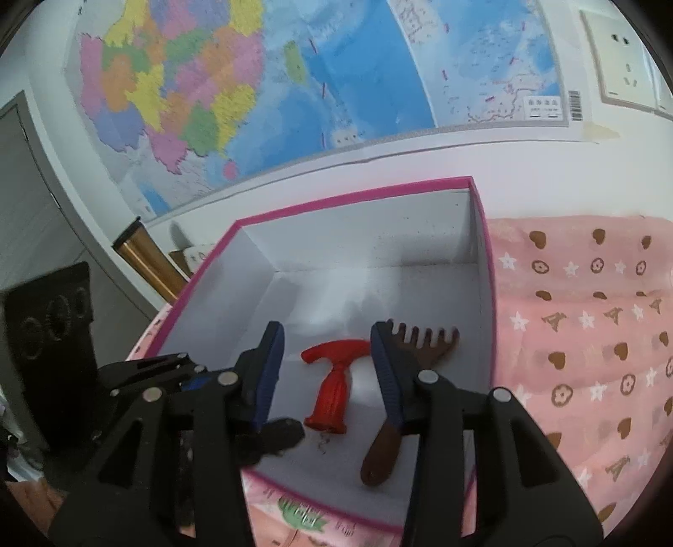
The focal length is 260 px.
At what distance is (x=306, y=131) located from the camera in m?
0.248

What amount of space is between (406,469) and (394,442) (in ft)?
0.086

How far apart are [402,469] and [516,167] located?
0.898 feet

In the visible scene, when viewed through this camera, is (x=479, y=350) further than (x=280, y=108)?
No

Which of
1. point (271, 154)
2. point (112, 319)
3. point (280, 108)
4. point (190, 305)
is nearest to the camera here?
point (280, 108)

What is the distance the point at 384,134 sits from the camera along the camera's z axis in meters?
0.219

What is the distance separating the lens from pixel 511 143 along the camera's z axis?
0.167m

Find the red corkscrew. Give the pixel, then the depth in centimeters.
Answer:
(335,389), 20.2 centimeters

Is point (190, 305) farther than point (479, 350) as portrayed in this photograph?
Yes

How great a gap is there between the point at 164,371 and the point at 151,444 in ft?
0.378

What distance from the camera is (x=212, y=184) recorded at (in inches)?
14.66

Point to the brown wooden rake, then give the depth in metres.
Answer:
(429, 353), 0.192 metres

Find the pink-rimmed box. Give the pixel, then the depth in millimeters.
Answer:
(353,198), 245 millimeters

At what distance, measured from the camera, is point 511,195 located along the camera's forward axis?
199 mm

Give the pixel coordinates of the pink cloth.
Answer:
(589, 337)

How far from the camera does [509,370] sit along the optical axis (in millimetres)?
160

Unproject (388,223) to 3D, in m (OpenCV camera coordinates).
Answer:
(0.063, -0.041, 0.253)

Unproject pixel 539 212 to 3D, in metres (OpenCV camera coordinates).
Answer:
(0.215, -0.052, 0.192)

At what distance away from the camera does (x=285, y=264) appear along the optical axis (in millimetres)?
371

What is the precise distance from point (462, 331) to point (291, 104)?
277 millimetres

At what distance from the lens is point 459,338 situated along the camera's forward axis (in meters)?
0.188
